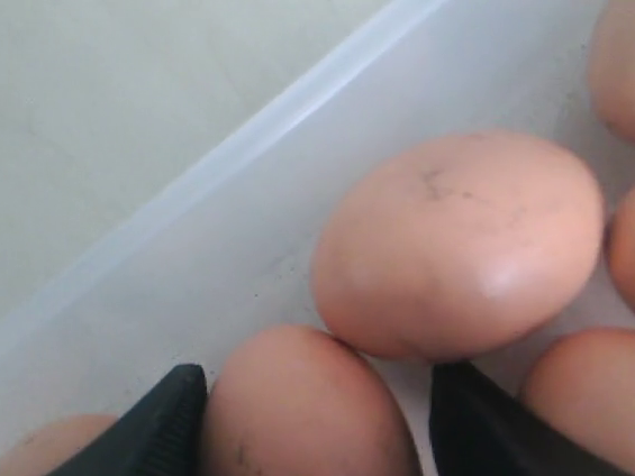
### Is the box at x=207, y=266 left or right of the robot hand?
Left

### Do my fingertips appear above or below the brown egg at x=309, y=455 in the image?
Above

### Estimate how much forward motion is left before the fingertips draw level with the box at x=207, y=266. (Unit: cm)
4.1 cm

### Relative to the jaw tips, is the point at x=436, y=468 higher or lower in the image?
Lower

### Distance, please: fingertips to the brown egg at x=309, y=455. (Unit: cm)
3.2 cm

